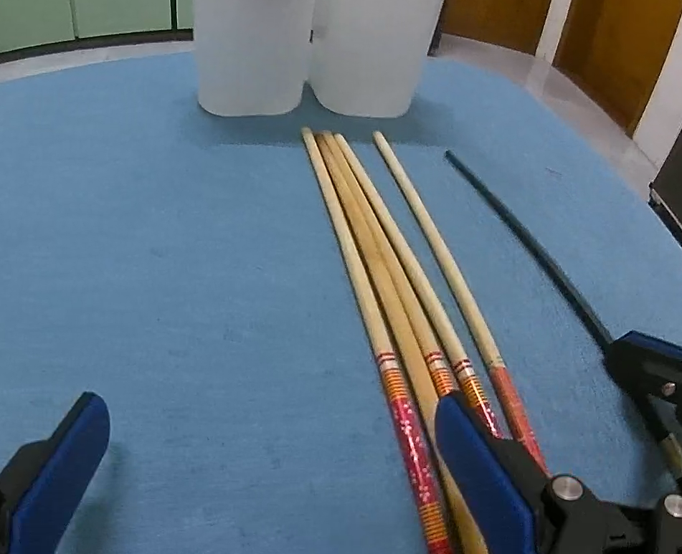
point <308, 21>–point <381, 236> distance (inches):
5.3
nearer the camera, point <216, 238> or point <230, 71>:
point <216, 238>
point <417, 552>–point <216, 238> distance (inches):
5.7
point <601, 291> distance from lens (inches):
8.1
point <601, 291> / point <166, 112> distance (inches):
10.8
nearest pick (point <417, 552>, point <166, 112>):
point <417, 552>
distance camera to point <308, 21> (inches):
8.6
